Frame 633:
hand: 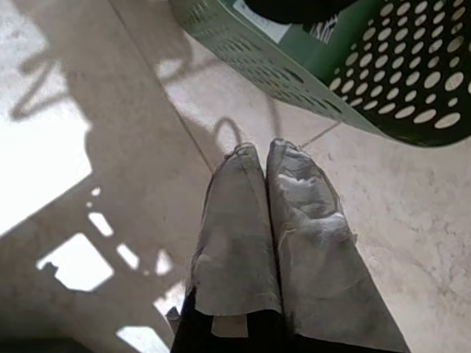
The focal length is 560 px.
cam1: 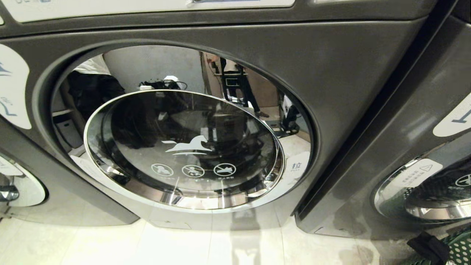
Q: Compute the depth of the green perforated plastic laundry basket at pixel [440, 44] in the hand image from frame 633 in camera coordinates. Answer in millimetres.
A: 520 mm
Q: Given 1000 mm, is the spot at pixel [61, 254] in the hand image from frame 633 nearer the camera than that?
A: yep
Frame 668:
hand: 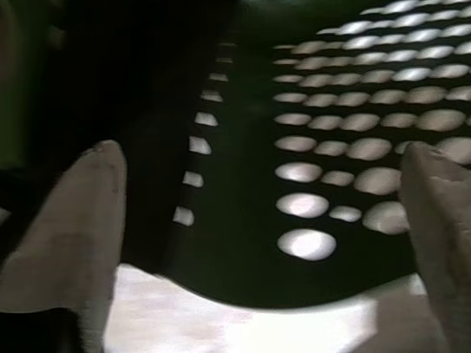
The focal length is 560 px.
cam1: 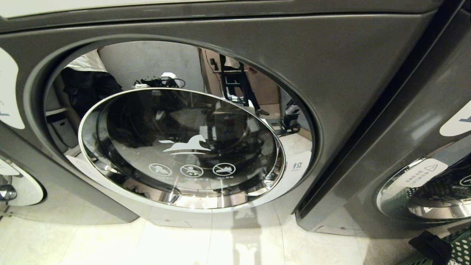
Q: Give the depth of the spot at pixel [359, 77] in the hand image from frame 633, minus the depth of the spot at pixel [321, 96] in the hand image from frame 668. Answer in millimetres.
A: 245 mm
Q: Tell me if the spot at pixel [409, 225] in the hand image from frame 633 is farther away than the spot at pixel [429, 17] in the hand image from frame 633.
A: yep
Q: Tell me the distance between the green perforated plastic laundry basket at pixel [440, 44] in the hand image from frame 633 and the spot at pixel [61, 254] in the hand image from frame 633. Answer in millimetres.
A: 472 mm
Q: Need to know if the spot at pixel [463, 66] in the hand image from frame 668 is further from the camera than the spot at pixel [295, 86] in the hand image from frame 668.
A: nope
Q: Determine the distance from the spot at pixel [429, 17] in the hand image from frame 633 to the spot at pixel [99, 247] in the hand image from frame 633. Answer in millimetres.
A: 445 mm
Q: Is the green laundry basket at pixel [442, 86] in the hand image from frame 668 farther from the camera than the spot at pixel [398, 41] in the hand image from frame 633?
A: nope
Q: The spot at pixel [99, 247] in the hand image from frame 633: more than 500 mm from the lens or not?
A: yep
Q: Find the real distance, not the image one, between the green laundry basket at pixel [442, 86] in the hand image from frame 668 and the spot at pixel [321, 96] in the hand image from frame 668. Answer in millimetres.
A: 83 mm
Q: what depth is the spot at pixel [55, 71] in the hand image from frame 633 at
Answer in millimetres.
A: 643 mm
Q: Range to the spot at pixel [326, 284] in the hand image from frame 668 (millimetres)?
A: 248 mm
